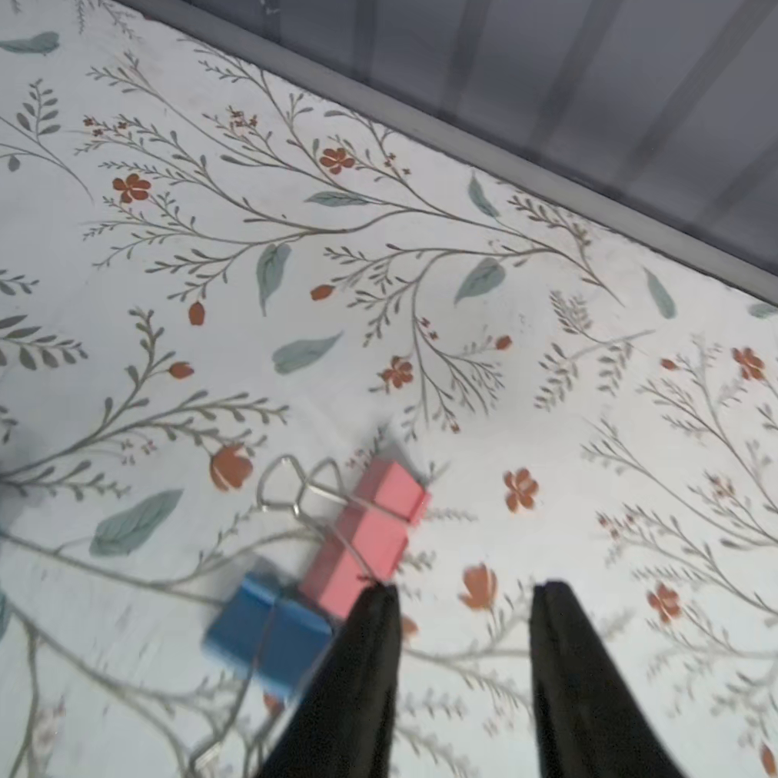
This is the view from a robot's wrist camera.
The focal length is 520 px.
Q: In image terms, which way, left or right, should the gripper shift to go from the blue clip at (267, 629) over to the pink clip at (390, 500)? Format: JSON
A: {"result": "right"}
Q: Suppose this photo were printed on window glass so it reads correctly from indoors. Seen from outdoors, is the blue clip at (267, 629) to the right or left of the pink clip at (390, 500)? Format: JSON
A: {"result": "right"}
